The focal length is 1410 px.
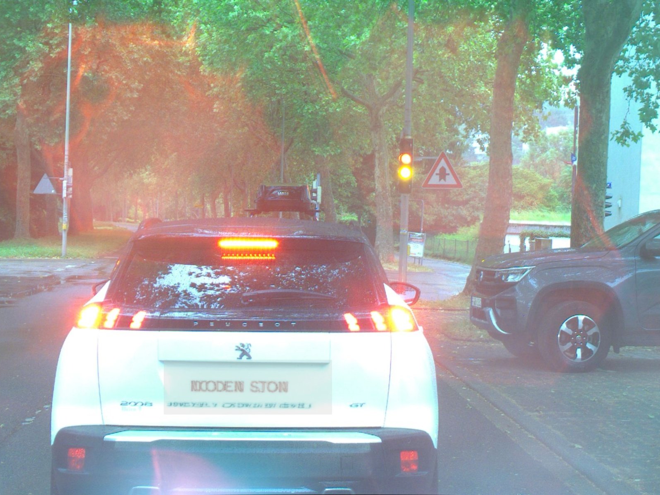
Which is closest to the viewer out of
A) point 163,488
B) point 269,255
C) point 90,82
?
point 163,488

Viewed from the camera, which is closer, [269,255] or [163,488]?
[163,488]

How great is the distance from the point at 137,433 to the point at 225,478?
42 centimetres

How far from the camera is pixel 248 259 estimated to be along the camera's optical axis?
5976mm

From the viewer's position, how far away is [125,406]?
236 inches

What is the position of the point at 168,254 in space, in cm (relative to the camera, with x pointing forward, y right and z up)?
(605, -69, -3)

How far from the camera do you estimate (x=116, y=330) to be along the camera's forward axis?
599 cm

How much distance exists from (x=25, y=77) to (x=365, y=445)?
50.5 meters

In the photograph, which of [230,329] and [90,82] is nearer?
[230,329]

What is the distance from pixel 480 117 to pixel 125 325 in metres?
41.3

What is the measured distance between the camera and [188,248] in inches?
243

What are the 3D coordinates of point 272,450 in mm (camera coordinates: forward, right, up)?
(5875, -237, -839)

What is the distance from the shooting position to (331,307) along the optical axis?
6.05 meters

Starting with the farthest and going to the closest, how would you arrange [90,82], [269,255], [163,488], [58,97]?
[58,97], [90,82], [269,255], [163,488]

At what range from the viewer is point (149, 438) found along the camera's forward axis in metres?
5.93

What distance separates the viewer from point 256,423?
5.95 m

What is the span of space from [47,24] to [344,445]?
178 feet

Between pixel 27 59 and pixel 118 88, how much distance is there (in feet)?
14.3

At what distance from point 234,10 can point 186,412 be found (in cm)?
4116

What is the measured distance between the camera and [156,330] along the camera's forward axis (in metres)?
5.95

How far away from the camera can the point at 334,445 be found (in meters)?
5.98

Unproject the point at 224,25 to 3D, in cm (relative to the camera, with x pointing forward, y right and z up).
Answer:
(5218, -390, 814)
